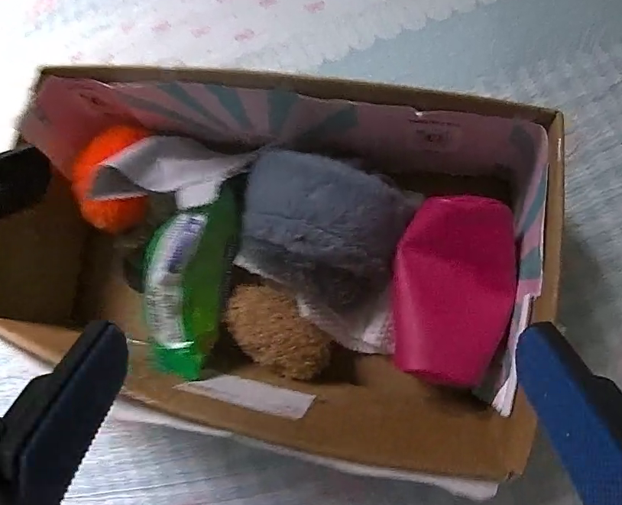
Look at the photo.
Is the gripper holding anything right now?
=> No, its jaws are open and nothing is held between them.
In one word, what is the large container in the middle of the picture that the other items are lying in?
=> Box
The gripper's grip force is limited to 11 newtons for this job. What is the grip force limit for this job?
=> The grip force limit is 11 newtons.
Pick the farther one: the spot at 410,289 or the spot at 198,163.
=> That would be the spot at 198,163.
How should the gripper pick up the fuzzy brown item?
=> Close the jaws gently around its sides and lift it straight up, clear of the things around it.
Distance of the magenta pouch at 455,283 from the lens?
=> Approximately 219 mm.
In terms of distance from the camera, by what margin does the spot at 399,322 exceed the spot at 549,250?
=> About 44 mm.
